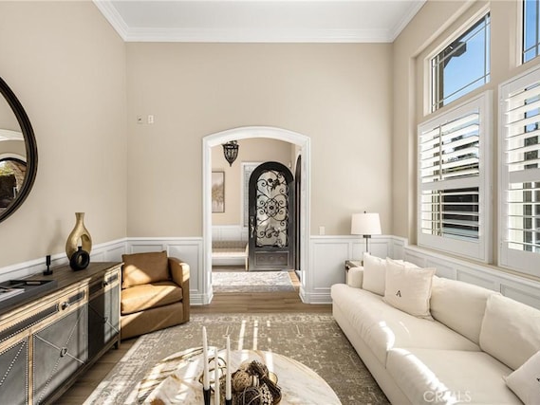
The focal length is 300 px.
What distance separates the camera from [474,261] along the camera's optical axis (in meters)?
2.71

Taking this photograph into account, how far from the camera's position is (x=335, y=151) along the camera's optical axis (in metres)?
4.25

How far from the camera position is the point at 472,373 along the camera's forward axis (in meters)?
1.68

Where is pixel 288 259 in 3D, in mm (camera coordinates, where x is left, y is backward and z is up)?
(-376, -6207, -1195)

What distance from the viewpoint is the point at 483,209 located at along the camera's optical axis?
2573 millimetres

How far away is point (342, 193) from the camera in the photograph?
4.27 meters

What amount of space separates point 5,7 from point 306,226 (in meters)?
3.73

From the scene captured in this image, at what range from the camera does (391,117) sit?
4.28 metres

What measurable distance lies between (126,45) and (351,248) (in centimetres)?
430

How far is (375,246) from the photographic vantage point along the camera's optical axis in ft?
14.0

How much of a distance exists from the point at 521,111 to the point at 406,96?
182cm

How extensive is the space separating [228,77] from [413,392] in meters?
4.04

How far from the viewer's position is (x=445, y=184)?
3151mm

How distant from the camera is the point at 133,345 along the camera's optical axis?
298 cm

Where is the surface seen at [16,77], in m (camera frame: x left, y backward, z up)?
(2.00, -2.30, 0.99)

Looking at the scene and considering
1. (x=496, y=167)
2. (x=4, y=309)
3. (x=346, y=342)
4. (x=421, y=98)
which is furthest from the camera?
(x=421, y=98)

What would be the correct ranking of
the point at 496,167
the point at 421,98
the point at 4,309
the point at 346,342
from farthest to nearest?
1. the point at 421,98
2. the point at 346,342
3. the point at 496,167
4. the point at 4,309

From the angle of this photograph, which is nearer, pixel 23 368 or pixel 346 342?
pixel 23 368

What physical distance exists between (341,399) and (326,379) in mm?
246

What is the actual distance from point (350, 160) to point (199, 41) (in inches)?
107

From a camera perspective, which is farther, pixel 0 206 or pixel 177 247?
pixel 177 247

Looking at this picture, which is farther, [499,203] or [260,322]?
[260,322]

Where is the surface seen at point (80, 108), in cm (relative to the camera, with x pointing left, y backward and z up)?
(201, -310, 100)
